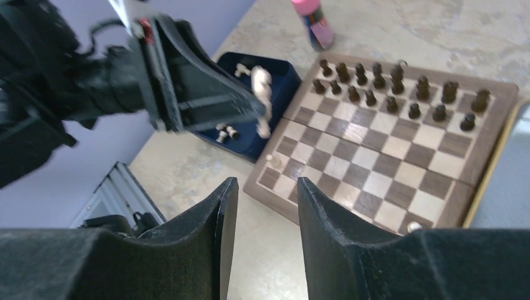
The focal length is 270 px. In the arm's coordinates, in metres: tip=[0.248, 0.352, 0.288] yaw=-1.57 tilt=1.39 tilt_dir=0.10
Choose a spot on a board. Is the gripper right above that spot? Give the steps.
Board: at (396, 165)
Spot straight below the gripper: (356, 244)
Gap right in the picture ≈ 0.066 m
Gap up in the picture ≈ 0.095 m
Picture right, in the arm's axes = (cos(yaw), sin(yaw)) = (cos(-1.57), sin(-1.57)) = (0.001, -1.000)
Picture up, in the arm's axes = (-sin(yaw), cos(yaw)) = (1.000, 0.001)
Move = gap right · picture right + gap up · picture up = 0.066 · (0.001, -1.000) + 0.095 · (1.000, 0.001) = (0.095, -0.066) m
Target = tip + move = (0.248, 0.352) + (0.095, -0.066) = (0.343, 0.286) m
Length of the move = √(0.095² + (-0.066)²) = 0.116 m
Lined up (within 0.02 m)? 0.116 ≥ 0.02, so no
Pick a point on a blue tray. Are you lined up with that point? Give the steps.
Blue tray: at (252, 146)
Spot straight below the gripper: (356, 244)
Gap right in the picture ≈ -0.136 m
Gap up in the picture ≈ 0.157 m
Picture right, in the arm's axes = (cos(yaw), sin(yaw)) = (cos(-1.57), sin(-1.57)) = (0.001, -1.000)
Picture up, in the arm's axes = (-sin(yaw), cos(yaw)) = (1.000, 0.001)
Move = gap right · picture right + gap up · picture up = -0.136 · (0.001, -1.000) + 0.157 · (1.000, 0.001) = (0.157, 0.136) m
Target = tip + move = (0.248, 0.352) + (0.157, 0.136) = (0.405, 0.488) m
Length of the move = √(0.157² + 0.136²) = 0.208 m
Lined up (within 0.02 m)? 0.208 ≥ 0.02, so no
